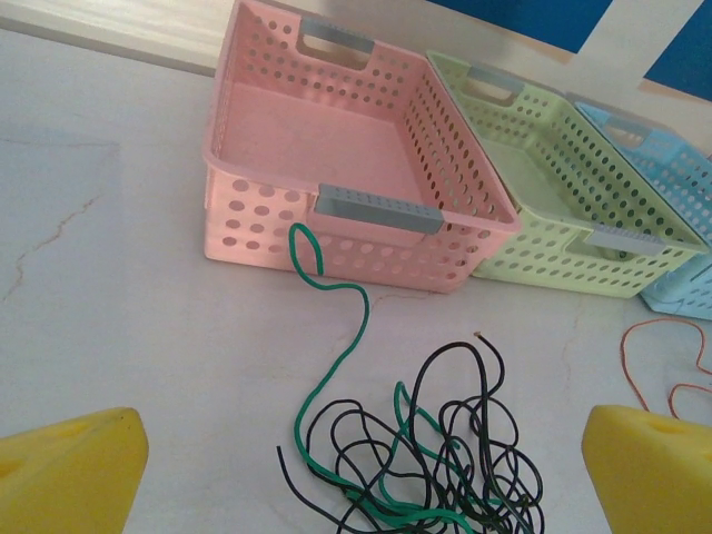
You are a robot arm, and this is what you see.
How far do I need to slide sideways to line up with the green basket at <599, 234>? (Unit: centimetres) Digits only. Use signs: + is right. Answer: 17.8
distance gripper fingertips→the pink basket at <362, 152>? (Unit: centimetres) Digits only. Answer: 38.7
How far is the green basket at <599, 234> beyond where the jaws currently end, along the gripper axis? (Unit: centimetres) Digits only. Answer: 23.6
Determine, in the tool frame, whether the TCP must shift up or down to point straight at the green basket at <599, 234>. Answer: down
